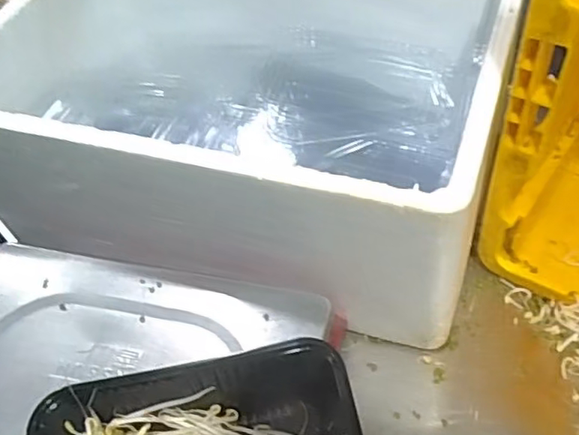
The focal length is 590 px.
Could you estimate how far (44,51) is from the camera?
0.620m

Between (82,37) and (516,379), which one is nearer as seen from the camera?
(516,379)

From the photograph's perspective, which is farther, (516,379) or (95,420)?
(516,379)

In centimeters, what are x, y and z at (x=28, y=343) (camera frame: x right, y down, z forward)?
(-19.6, 9.6, 45.7)

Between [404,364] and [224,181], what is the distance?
0.232m

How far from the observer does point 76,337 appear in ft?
1.491

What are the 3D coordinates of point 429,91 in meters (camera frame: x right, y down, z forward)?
(0.140, -0.125, 0.584)

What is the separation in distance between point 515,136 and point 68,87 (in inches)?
17.89

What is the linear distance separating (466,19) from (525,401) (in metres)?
0.359

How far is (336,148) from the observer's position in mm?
579

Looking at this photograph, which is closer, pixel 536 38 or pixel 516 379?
pixel 536 38

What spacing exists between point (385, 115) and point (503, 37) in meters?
0.148

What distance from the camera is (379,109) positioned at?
1.940 feet

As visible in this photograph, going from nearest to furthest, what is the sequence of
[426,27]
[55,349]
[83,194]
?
[55,349] < [83,194] < [426,27]

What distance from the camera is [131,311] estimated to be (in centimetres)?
46.2

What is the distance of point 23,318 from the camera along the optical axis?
471 millimetres

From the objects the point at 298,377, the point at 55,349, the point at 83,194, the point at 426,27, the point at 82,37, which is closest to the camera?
the point at 298,377

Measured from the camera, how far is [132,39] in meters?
0.677

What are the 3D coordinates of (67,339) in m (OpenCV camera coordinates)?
(-0.166, 0.093, 0.453)

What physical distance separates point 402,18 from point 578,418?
40.6 cm

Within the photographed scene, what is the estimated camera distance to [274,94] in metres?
0.590

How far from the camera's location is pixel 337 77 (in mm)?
602

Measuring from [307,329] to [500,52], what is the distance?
0.264 metres
